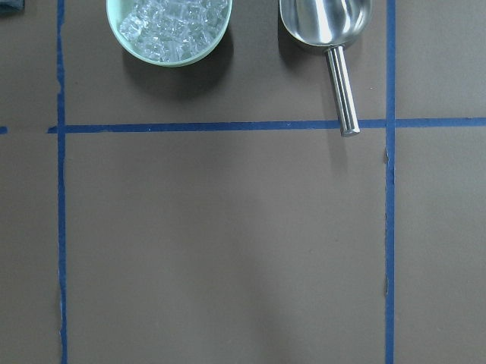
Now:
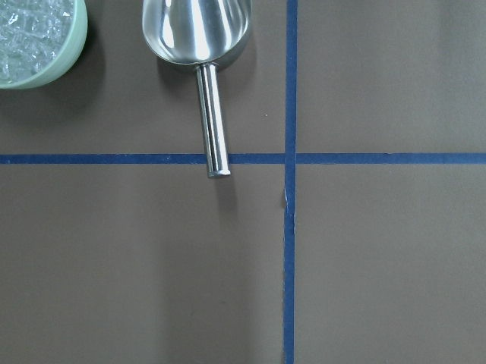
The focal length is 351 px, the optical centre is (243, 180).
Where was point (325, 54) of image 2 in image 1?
[418, 38]
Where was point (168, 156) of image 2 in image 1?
[289, 123]
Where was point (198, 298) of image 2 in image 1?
[315, 238]
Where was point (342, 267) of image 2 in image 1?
[432, 209]
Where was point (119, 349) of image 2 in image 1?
[249, 282]
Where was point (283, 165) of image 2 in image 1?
[385, 129]
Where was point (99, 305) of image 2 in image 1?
[231, 246]
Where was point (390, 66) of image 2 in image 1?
[470, 48]
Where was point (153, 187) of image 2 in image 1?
[276, 149]
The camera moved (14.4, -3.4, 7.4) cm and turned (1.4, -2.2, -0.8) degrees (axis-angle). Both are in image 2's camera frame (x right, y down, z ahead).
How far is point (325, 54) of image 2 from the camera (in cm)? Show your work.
Match in image 1: (418, 38)
Lens distortion: small
With the camera's turn undone = (418, 38) rotated by (-1.4, 2.2, 0.8) degrees = (435, 48)
Parallax in x = 435 - 325 = 110 px
Pixels from centre = 435 - 243 = 192 px
Depth = (focal length * move right - pixels from centre * move ahead) / parallax = (351 * 14.4 - 192 * 7.4) / 110 = (5054.4 - 1420.8) / 110 = 3633.6 / 110 = 33.0 cm
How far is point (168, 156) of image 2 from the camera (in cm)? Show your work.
Match in image 1: (289, 123)
Lens distortion: small
With the camera's turn undone = (289, 123) rotated by (-1.4, 2.2, 0.8) degrees = (303, 132)
Parallax in x = 303 - 168 = 135 px
Pixels from centre = 303 - 243 = 60 px
Depth = (focal length * move right - pixels from centre * move ahead) / parallax = (351 * 14.4 - 60 * 7.4) / 135 = (5054.4 - 444) / 135 = 4610.4 / 135 = 34.2 cm
